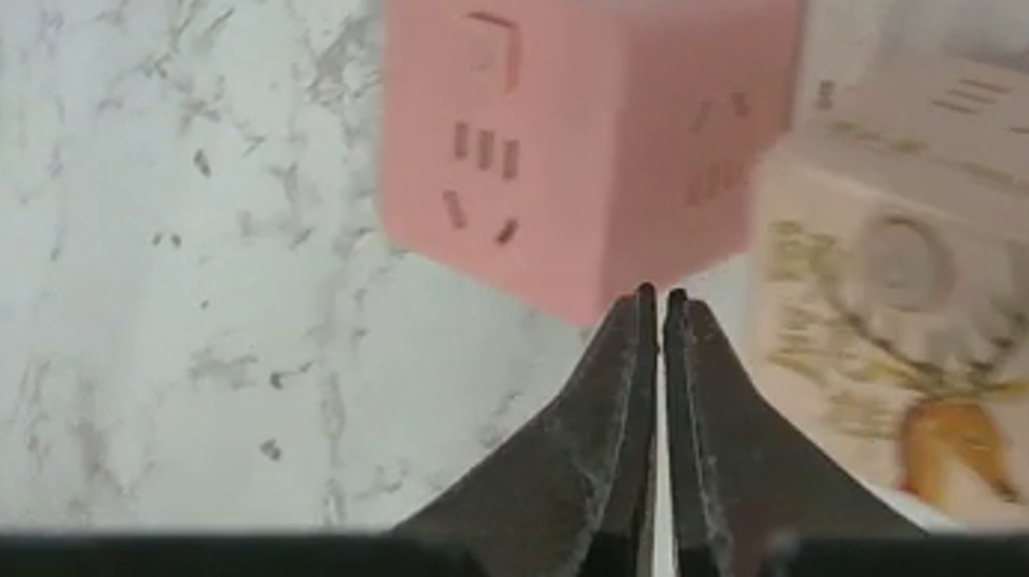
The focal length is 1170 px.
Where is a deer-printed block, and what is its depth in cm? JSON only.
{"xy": [973, 239], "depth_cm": 16.2}
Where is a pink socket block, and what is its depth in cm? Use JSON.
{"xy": [584, 90], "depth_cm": 19.9}
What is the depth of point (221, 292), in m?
0.413
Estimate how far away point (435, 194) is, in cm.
22.8
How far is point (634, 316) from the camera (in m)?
0.135
